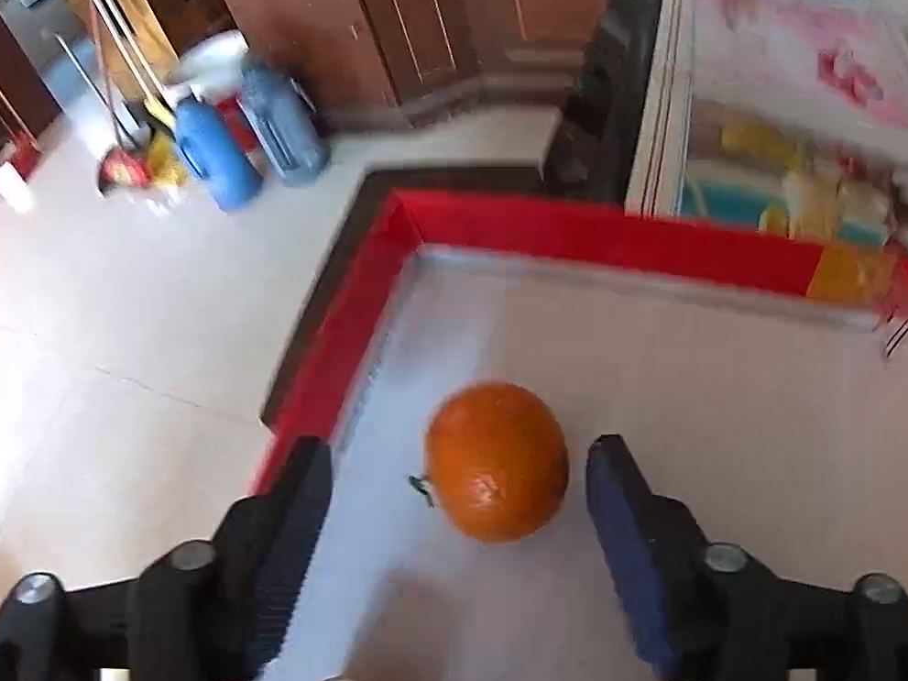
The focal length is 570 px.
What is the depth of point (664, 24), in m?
0.256
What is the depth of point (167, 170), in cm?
171.9
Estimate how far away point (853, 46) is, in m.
0.238
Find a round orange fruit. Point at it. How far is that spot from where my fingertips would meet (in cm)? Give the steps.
Where the fingertips would meet: at (454, 455), depth ≈ 13.1 cm
Round orange fruit: at (495, 445), depth ≈ 10.9 cm
Forward = object depth - fingertip depth = 10.9 - 13.1 = -2.2 cm
Right of the fingertips ≈ 0.8 cm
Down from the fingertips ≈ -0.8 cm
Distance = √(forward² + right² + down²) = √((-2.2)² + 0.8² + (-0.8)²) = 2.5 cm
